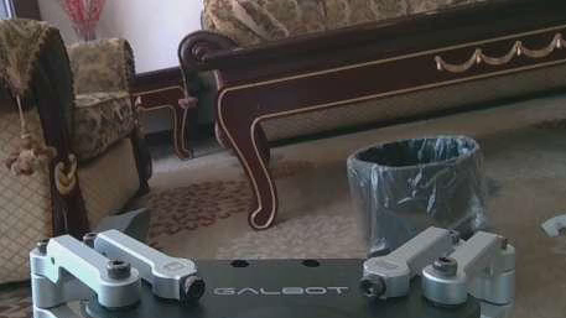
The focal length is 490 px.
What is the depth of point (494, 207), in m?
1.210
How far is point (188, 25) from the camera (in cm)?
338.3
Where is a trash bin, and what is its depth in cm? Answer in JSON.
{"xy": [415, 184], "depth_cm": 77.3}
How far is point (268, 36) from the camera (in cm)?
255.1
